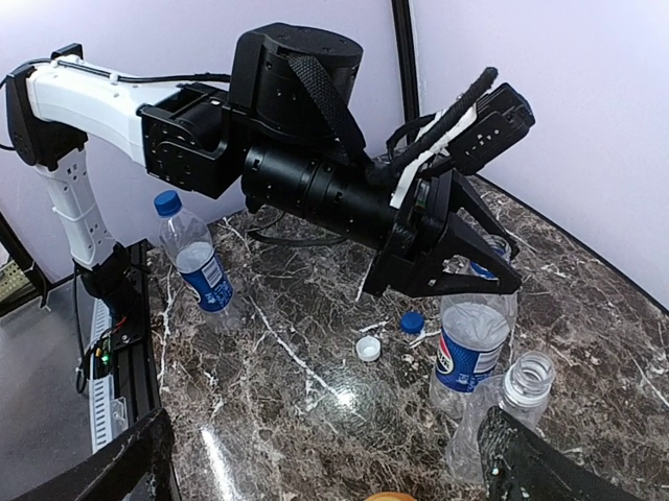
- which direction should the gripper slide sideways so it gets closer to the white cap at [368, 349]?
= right
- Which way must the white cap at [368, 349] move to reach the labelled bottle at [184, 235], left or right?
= left
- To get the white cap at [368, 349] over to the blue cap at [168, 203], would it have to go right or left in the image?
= left
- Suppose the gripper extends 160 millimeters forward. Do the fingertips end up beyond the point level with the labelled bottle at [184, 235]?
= no
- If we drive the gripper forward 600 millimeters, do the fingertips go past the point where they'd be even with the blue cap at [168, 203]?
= yes
